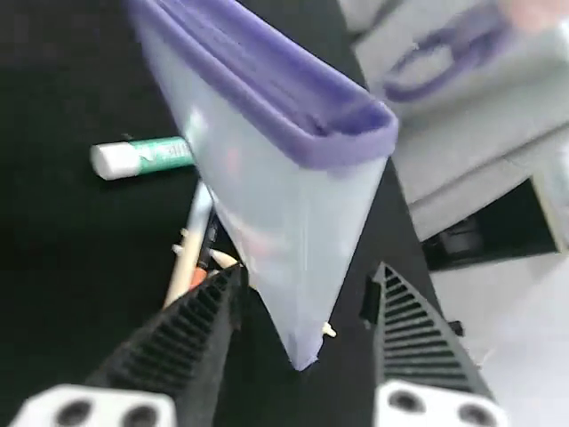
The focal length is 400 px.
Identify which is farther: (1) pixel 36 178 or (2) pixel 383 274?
(1) pixel 36 178

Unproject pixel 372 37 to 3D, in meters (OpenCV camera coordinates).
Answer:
(0.151, -0.281, 0.661)

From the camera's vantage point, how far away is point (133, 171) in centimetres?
26.1

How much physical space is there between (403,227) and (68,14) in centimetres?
42.0

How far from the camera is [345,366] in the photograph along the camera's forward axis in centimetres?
36.8

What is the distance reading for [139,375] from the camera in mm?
84

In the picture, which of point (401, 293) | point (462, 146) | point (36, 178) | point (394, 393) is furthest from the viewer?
point (462, 146)

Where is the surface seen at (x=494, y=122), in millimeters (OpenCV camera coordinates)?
(338, -138, 640)

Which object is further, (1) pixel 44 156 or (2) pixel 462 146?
(2) pixel 462 146

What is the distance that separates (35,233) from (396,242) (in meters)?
0.39

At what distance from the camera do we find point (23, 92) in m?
0.24

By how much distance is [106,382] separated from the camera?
8.1 cm

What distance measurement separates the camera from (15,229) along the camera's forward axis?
0.707ft

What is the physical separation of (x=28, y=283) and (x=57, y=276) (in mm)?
15

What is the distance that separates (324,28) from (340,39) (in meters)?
0.03

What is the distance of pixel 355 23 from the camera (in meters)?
0.66

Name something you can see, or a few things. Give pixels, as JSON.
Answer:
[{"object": "pouch", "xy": [268, 178]}]

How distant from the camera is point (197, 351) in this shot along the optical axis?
0.10 meters
